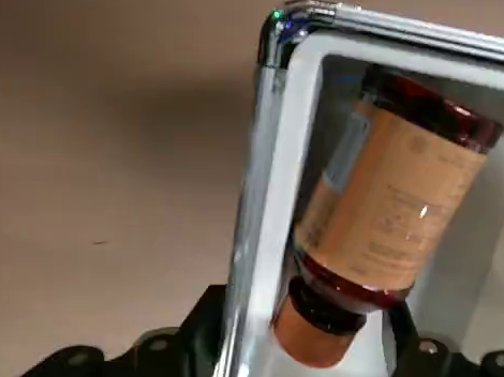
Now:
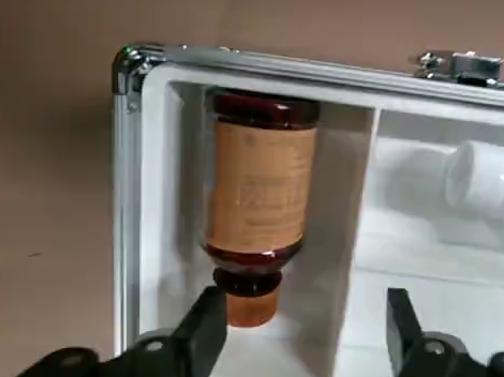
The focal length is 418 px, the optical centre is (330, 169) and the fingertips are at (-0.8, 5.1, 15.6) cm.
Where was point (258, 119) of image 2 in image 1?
[435, 122]
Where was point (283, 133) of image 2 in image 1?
[458, 149]
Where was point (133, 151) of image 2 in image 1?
[271, 140]
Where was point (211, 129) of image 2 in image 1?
[365, 115]
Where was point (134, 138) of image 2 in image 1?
[274, 125]
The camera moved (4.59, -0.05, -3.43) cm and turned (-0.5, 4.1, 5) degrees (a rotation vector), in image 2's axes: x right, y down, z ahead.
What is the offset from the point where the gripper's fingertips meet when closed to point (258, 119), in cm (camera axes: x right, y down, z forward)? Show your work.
Same point in image 1: (435, 122)
Lens distortion: small
Without the rotation = (435, 122) rotated by (0.5, -4.1, -5) degrees = (399, 111)
Parallax in x = 399 - 258 = 141 px
Pixels from centre = 399 - 330 = 69 px
Depth = (focal length * move right - pixels from centre * move ahead) / parallax = (418 * 4.59 - 69 * (-3.43)) / 141 = (1918.62 - (-236.67)) / 141 = 2155.29 / 141 = 15.3 cm
Right of the camera = (x - centre x) * depth / focal length = (258 - 330) * 15.3 / 418 = -2.6 cm
Down from the camera = (y - centre y) * depth / focal length = (119 - 169) * 15.3 / 418 = -1.8 cm
From the fingertips = (right, down, depth) - fingertips = (-2.6, -1.8, 15.3) - (-0.8, 5.1, 15.6) = (-1.8, -6.9, -0.3) cm
Between the fingers? no
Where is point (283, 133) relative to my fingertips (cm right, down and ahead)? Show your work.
Same point in image 1: (458, 149)
Lens distortion: small
Without the rotation = (458, 149) rotated by (0.5, -4.1, -5) degrees = (424, 136)
Parallax in x = 424 - 283 = 141 px
Pixels from centre = 424 - 330 = 94 px
Depth = (focal length * move right - pixels from centre * move ahead) / parallax = (418 * 4.59 - 94 * (-3.43)) / 141 = (1918.62 - (-322.42)) / 141 = 2241.04 / 141 = 15.9 cm
Right of the camera = (x - centre x) * depth / focal length = (283 - 330) * 15.9 / 418 = -1.8 cm
Down from the camera = (y - centre y) * depth / focal length = (133 - 169) * 15.9 / 418 = -1.4 cm
From the fingertips = (right, down, depth) - fingertips = (-1.8, -1.4, 15.9) - (-0.8, 5.1, 15.6) = (-1.0, -6.5, 0.3) cm
Between the fingers? no
